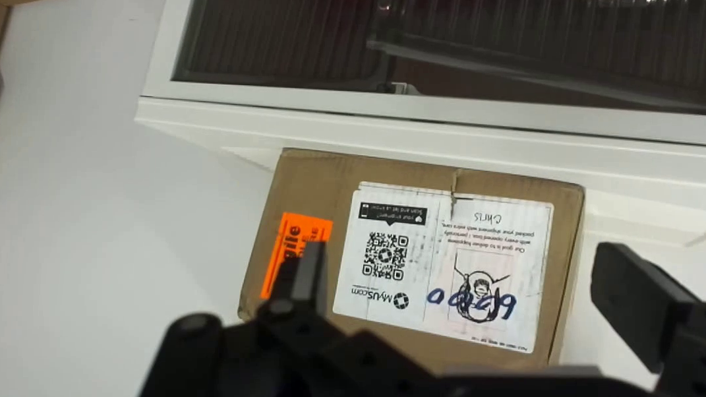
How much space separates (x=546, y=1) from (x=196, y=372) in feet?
0.942

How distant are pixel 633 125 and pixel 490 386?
0.702ft

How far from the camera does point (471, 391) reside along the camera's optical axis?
0.082m

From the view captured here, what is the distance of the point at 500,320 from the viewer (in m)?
0.317

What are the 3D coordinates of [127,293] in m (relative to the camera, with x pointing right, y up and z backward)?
(-0.346, -0.146, -0.752)

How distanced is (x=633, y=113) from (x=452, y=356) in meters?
0.188

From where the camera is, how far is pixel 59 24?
93.0 centimetres

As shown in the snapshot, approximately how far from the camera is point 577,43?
0.278m

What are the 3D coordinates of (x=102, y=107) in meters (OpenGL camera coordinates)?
(-0.430, 0.156, -0.848)

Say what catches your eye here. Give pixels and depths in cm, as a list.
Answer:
- cardboard box (428,351): 33.4 cm
- ajar door (570,47): 27.9 cm

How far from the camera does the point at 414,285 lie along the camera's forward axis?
0.351 metres

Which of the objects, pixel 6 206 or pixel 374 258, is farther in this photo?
pixel 6 206

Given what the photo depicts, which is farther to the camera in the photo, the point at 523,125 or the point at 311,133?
the point at 311,133

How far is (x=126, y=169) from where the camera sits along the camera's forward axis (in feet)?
2.623

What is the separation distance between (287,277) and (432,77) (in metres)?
0.211

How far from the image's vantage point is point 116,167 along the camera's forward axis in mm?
810

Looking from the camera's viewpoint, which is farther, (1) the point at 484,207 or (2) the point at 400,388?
(1) the point at 484,207

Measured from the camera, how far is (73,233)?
820 millimetres
